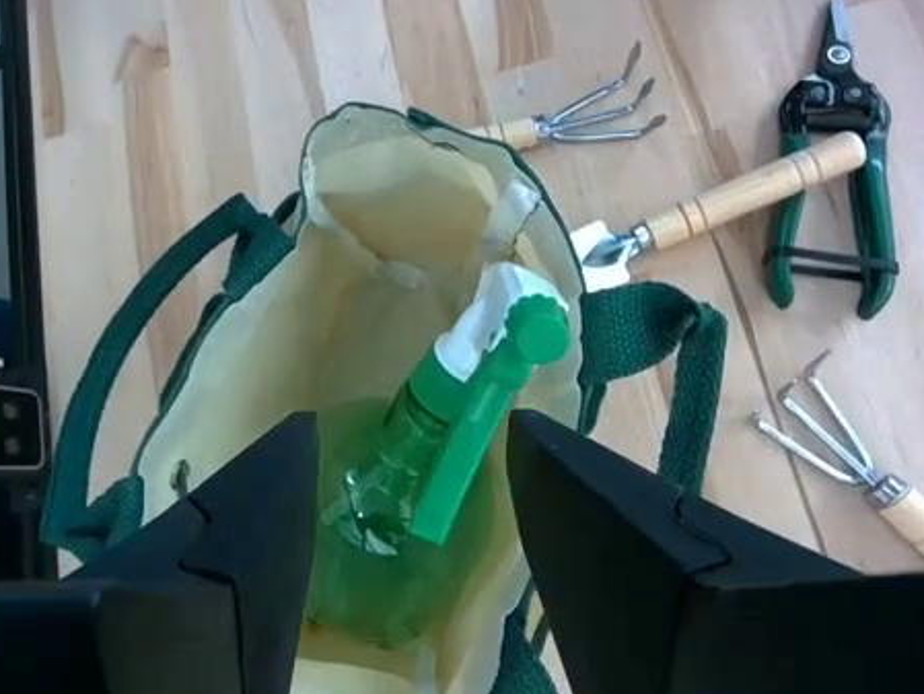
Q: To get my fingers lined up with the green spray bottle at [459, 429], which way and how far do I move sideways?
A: right 1.6 cm
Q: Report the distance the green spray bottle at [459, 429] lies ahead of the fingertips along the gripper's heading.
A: 6.7 cm
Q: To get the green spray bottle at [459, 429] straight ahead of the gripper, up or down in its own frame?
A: down
